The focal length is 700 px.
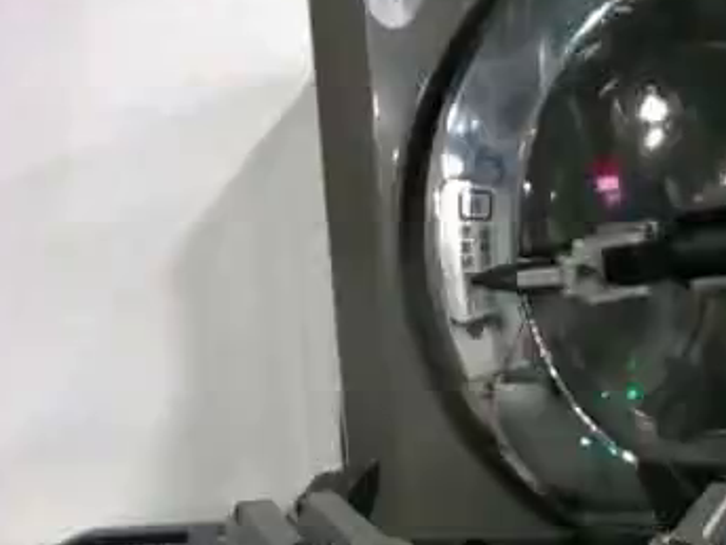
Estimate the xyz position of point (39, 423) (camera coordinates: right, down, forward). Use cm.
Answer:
(-58.3, 27.9, 137.3)

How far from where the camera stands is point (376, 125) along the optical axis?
56.3 centimetres

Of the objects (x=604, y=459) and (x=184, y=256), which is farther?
(x=184, y=256)

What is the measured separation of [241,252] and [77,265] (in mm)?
297

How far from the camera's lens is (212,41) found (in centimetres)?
139.6

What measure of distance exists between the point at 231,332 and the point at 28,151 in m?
0.49

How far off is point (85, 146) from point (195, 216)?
23.4 centimetres

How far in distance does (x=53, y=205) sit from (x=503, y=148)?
1.09 m

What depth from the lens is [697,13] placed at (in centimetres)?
51.5

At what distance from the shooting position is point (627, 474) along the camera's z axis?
524 millimetres

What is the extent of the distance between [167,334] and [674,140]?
104.8cm

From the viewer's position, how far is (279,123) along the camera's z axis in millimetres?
1383

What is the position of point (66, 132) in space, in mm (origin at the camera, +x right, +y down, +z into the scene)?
(-534, -256, 1400)

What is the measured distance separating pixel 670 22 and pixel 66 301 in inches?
46.65

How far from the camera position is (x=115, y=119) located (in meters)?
1.40

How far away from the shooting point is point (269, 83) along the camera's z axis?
4.553 ft

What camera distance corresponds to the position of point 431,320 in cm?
56.0

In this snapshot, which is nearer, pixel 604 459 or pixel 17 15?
pixel 604 459

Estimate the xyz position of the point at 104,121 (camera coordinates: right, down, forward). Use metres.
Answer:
(-0.467, -0.277, 1.398)

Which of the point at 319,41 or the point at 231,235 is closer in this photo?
the point at 319,41

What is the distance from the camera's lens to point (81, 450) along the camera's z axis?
1.36 meters
